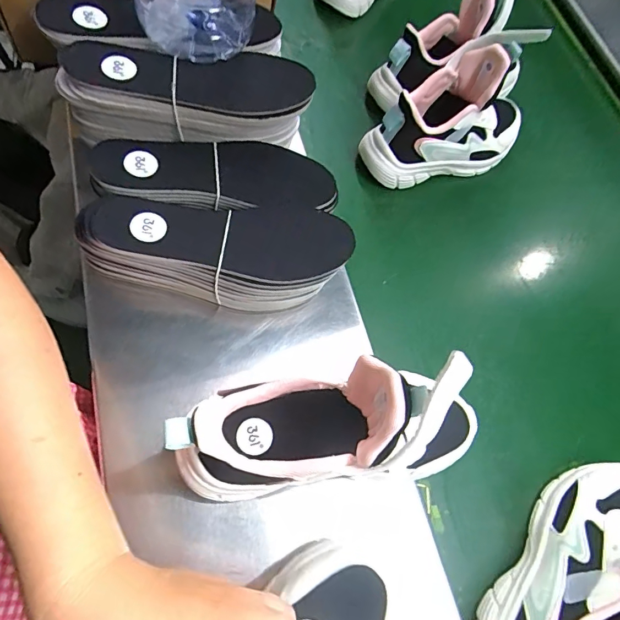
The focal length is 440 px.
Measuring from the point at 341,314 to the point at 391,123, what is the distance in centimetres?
21.6

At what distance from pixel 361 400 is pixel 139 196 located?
246mm

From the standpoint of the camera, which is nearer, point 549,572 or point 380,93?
point 549,572

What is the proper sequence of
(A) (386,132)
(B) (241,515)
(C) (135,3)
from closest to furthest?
1. (B) (241,515)
2. (C) (135,3)
3. (A) (386,132)

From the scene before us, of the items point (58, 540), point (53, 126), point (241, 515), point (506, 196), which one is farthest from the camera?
point (53, 126)

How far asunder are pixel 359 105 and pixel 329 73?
7.4 cm

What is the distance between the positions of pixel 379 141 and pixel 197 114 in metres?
0.213

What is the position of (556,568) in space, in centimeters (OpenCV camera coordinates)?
(19.1, 20.0, 33.9)

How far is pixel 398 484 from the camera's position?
1.240 feet

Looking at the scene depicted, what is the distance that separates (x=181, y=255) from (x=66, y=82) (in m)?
0.175

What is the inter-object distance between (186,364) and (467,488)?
0.278m

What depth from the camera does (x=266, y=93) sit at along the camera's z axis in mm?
393

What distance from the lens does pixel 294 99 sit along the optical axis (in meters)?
0.395

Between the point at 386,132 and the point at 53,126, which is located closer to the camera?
the point at 386,132

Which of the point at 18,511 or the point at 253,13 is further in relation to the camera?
the point at 253,13

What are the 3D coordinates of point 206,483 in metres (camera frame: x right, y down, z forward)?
(-0.072, 0.120, 0.302)

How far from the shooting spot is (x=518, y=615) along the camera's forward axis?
0.331 m

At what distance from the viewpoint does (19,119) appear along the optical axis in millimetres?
1051

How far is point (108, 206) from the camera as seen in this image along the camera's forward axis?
356 mm

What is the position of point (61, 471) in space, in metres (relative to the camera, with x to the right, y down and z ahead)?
(-0.114, 0.074, 0.201)

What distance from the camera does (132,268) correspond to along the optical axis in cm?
36.5

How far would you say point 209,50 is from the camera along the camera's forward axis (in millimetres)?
402

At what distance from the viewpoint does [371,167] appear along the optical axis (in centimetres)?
51.6
